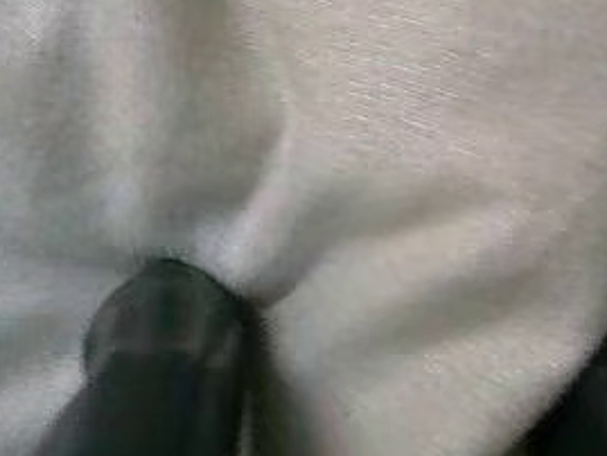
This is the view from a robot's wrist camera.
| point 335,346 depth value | 8.2 centimeters |
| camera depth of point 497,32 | 6.8 centimeters |
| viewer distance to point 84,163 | 8.3 centimeters |
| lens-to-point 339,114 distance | 7.5 centimeters |
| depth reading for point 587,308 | 7.1 centimeters |
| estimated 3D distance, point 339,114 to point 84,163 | 2.4 centimeters |
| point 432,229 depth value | 7.4 centimeters |
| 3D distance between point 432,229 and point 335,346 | 1.6 centimeters |
